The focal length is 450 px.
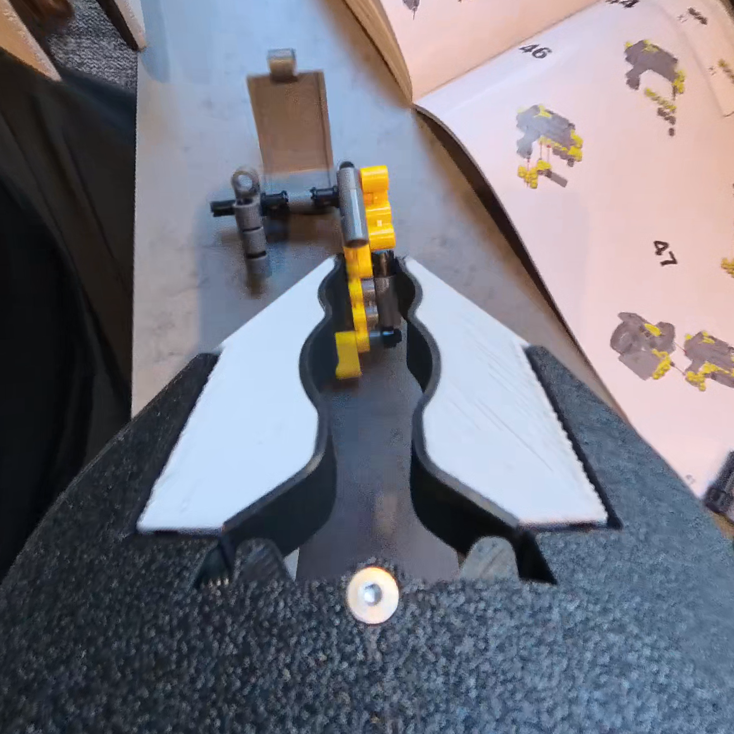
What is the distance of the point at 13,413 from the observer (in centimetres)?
19.9

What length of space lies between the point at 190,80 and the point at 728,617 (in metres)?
0.19

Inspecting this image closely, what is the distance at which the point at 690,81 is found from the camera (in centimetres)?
15.7

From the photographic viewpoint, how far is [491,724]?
1.86 inches

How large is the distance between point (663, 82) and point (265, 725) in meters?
0.22

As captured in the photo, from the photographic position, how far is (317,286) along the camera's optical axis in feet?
0.38

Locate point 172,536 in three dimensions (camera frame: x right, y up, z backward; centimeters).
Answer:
(-2.7, -2.2, -6.6)

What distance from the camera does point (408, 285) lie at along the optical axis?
12.4 centimetres

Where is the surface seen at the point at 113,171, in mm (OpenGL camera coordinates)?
(-139, 110, -236)

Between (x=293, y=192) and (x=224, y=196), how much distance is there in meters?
0.03

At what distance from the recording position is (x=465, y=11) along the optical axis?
0.14 m

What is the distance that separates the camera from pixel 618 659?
51mm

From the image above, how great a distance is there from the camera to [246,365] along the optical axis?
0.303 feet

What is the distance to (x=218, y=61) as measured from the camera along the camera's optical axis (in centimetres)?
14.8

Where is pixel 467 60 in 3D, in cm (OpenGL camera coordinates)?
(3.8, 11.7, -15.4)
